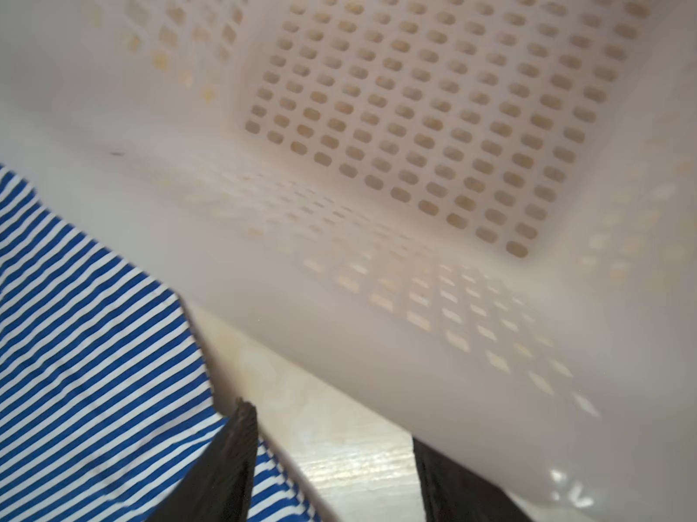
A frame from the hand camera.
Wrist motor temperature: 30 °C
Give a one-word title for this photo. Basket
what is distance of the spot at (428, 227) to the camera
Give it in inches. 6.3
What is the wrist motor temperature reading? 30 °C
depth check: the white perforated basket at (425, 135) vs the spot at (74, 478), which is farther spot at (74, 478)
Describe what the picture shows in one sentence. A white plastic basket with rows of holes sits on a pale surface beside a blue and white striped cloth, with dark gripper fingers at the bottom edge.
